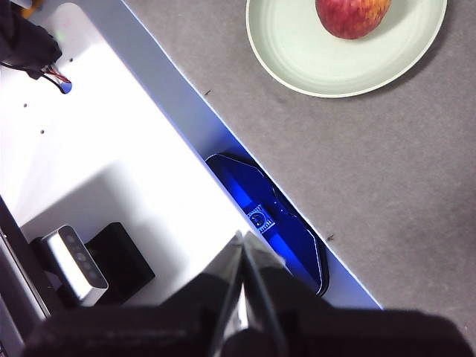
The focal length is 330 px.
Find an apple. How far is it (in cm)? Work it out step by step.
Position in the image: (352, 15)
Endpoints: (320, 19), (381, 19)
Size in pixels = 381 − 320 = 61 px
True size ≈ 5.9 cm
Depth = focal length × true size / size in pixels = 330 × 5.9 / 61 = 31.9 cm
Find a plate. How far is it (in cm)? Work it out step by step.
Position in the image: (328, 63)
Endpoints: (253, 48), (427, 48)
Size in pixels = 427 − 253 = 174 px
True size ≈ 17.9 cm
Depth = focal length × true size / size in pixels = 330 × 17.9 / 174 = 33.9 cm
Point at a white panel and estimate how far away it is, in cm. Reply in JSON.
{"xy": [111, 148], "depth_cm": 41.9}
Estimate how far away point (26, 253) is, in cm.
28.6
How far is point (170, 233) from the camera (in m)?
0.390
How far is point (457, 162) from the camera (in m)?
0.330
